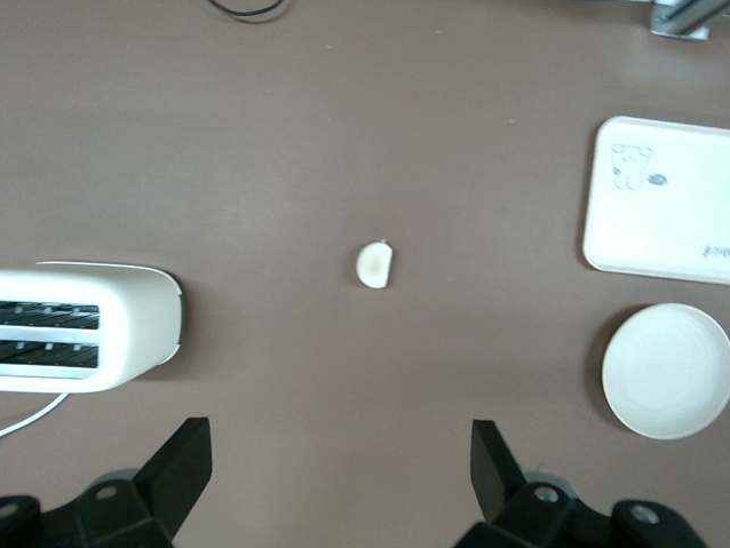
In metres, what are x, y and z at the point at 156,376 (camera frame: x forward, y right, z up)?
(0.625, -0.295, -0.146)

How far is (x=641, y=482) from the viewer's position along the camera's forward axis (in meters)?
0.67

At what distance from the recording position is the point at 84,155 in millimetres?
606

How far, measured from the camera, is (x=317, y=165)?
0.62 metres

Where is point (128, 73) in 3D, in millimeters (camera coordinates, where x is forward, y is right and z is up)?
(603, -322, 273)

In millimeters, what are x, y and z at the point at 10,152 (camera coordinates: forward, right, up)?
(602, -480, 165)

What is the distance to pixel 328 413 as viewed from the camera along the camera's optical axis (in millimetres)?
638

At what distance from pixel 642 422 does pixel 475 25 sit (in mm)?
625

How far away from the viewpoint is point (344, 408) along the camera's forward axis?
0.64 meters

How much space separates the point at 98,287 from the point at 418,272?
1.294 ft

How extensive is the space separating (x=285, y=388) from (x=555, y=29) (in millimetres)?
639

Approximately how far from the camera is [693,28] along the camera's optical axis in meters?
0.60

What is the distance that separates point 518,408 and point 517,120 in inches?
16.50

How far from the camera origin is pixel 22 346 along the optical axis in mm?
506

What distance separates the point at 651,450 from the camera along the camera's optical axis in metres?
0.66

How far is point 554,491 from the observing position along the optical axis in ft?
0.34

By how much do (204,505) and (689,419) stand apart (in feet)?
2.39

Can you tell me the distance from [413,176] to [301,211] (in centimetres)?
16.5
